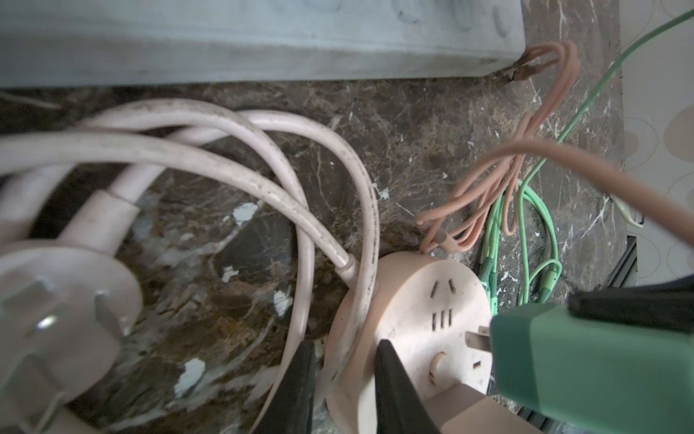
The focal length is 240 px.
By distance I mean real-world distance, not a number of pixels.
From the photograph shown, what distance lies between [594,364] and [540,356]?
0.040 feet

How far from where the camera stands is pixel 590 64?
33.3 cm

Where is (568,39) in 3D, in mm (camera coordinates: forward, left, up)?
(289, -268, 199)

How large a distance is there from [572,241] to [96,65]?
0.43 metres

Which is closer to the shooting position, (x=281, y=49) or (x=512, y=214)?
(x=281, y=49)

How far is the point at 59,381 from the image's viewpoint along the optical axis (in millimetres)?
58

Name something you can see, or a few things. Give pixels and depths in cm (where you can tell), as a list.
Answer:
- pale cord [263, 180]
- bare metal prong [477, 338]: 12.7 cm

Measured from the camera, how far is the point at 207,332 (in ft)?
0.30

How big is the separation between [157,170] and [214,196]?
2.0 centimetres

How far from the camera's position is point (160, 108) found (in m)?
0.07

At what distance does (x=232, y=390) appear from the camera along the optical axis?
9.5 cm

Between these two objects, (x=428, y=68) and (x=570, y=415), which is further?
(x=428, y=68)

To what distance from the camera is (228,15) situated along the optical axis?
0.217ft

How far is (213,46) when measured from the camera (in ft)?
0.22

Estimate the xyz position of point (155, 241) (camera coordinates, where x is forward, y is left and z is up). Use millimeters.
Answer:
(82, 63, -8)

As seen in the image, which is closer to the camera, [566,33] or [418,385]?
[418,385]

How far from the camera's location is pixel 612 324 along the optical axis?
0.241ft

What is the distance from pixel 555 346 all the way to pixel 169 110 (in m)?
0.13
